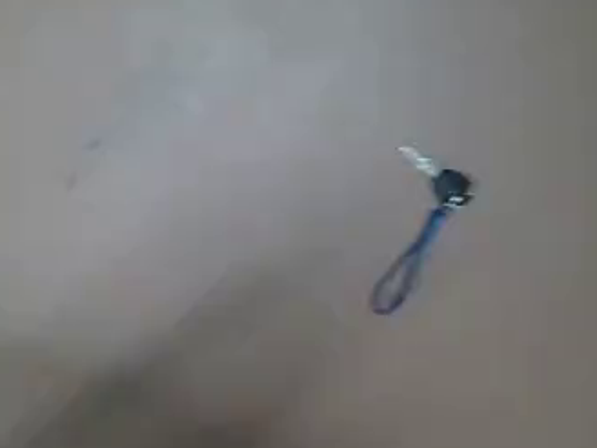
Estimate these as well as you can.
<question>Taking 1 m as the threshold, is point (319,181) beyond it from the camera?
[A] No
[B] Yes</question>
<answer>A</answer>
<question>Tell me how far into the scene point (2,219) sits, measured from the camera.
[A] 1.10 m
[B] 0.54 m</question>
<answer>B</answer>
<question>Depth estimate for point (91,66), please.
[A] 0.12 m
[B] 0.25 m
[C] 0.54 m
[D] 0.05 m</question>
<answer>C</answer>
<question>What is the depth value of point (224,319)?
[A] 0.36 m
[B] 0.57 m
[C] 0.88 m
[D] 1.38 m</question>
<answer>B</answer>
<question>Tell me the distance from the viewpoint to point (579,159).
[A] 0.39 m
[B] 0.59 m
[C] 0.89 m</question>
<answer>B</answer>
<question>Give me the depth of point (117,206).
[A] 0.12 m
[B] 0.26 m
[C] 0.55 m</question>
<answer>C</answer>
